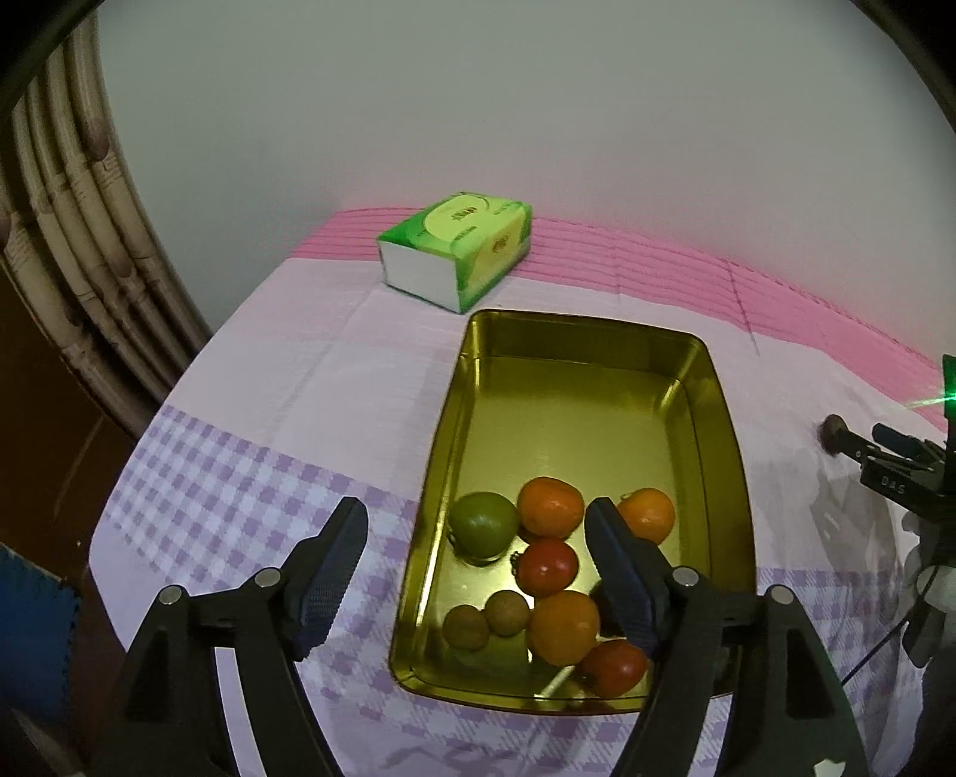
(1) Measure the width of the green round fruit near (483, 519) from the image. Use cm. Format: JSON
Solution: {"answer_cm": 3.6}
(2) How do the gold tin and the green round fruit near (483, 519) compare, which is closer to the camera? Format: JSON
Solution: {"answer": "green round fruit"}
